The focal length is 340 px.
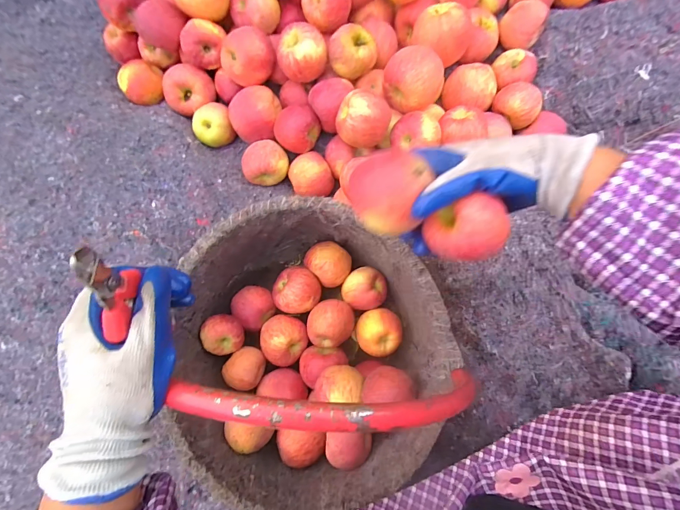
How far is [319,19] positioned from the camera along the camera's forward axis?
0.526 meters

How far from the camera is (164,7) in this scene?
0.527 meters

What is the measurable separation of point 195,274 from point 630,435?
0.498 meters

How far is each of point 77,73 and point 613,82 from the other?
2.876ft

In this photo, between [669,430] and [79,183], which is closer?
[669,430]

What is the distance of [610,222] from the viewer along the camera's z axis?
22.4cm

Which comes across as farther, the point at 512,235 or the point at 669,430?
the point at 512,235

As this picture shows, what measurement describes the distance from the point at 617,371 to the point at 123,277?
21.27 inches

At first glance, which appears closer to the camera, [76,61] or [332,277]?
[332,277]

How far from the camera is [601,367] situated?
43.1 cm

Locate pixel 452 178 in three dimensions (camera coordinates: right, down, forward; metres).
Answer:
(0.089, -0.061, 0.268)

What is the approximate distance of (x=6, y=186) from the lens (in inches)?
19.78

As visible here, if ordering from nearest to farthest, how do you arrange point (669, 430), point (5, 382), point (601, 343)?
point (669, 430), point (601, 343), point (5, 382)

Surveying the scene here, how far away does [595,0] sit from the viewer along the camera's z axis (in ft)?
1.866

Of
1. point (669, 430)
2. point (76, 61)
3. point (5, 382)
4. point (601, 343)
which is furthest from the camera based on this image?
point (76, 61)

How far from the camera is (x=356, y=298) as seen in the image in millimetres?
538

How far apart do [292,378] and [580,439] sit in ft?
1.215

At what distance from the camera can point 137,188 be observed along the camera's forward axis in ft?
1.721

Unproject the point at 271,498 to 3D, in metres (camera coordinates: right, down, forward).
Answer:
(-0.085, 0.303, 0.422)

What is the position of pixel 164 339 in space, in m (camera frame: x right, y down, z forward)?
(-0.121, 0.058, 0.235)

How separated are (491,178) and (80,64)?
72.6 centimetres

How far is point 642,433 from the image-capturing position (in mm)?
314

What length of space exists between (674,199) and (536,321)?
0.276 metres
